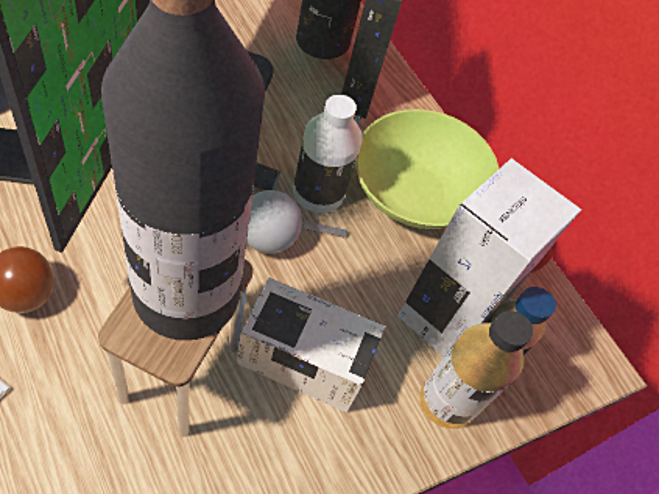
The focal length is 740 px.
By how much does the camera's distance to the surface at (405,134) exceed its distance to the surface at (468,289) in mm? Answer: 213 millimetres.
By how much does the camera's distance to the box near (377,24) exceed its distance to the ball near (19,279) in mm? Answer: 135 millimetres.
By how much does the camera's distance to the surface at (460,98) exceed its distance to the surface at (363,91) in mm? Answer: 313 millimetres.
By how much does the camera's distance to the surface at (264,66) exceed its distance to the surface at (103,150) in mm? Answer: 266 millimetres.
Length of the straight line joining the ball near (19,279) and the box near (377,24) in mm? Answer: 452 millimetres.
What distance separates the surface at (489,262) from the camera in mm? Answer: 634 millimetres.
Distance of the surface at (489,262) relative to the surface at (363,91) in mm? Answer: 332 millimetres.
